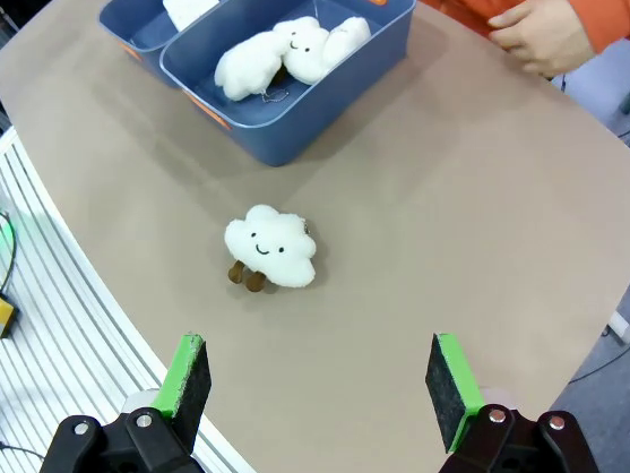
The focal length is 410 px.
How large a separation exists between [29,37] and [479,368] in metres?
1.03

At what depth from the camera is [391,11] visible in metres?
0.48

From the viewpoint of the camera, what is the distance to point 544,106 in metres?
0.46

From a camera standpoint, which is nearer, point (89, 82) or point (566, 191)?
point (566, 191)

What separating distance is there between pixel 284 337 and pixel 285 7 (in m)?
0.46

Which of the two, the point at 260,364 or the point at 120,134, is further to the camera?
the point at 120,134

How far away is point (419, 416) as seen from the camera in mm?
366

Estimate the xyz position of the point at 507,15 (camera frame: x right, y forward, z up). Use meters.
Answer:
(0.231, 0.403, 0.265)

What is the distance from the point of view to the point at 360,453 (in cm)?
36.1

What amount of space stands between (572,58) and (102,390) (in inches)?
31.59

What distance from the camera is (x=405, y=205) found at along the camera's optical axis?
0.44 m

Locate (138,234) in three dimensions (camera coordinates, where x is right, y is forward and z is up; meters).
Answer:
(-0.215, 0.469, 0.003)

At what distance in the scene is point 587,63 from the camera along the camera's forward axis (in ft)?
5.04

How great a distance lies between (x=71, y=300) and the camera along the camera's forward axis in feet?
2.02

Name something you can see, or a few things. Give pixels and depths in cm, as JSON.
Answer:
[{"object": "cream cloud plush", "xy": [270, 250], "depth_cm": 40.0}]

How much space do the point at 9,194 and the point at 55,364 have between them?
41.3 cm

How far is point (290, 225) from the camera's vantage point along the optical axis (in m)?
0.41

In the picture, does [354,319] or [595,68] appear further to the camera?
[595,68]
